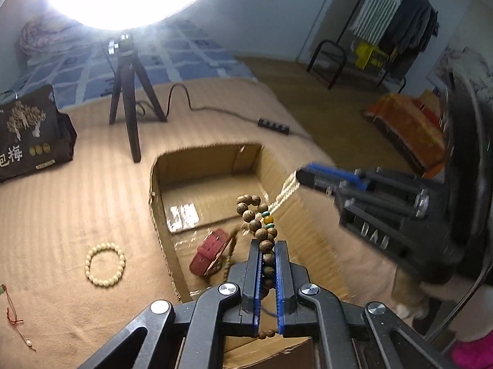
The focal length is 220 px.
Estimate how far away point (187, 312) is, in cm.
6.7
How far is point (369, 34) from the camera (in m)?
1.380
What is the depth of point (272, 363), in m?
0.198
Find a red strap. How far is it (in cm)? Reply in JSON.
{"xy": [210, 252], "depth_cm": 20.4}
